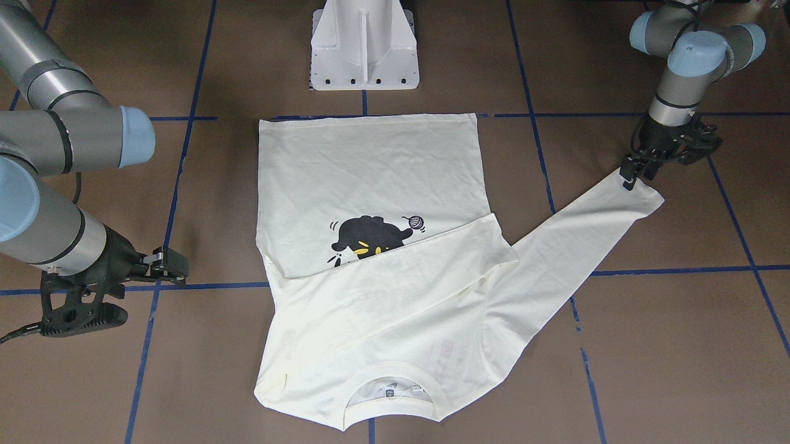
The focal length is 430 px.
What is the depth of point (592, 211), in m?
0.911
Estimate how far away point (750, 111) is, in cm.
106.6
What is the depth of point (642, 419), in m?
0.751
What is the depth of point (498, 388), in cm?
75.8
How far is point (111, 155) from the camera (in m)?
0.526
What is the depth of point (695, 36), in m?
0.709
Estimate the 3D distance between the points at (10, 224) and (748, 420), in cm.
109.8
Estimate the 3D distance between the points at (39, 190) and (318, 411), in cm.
51.8
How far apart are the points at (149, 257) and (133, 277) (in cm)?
3.4
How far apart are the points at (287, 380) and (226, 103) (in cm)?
64.8
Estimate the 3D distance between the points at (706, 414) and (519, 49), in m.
0.905
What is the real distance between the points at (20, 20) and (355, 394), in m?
0.741
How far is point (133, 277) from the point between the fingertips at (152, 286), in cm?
9.2
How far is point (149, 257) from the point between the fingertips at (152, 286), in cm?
11.0
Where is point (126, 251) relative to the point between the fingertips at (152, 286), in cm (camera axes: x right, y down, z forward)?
3.7, -6.1, -12.2
